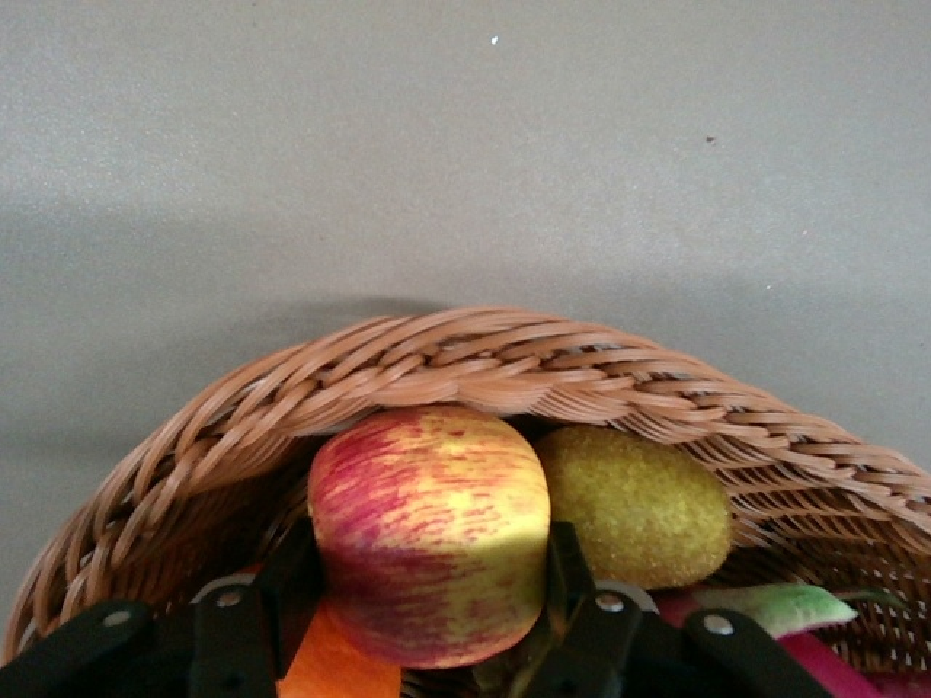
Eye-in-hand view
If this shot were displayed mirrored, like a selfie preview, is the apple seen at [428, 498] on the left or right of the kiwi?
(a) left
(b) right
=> (b)
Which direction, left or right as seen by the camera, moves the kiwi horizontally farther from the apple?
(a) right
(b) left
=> (a)
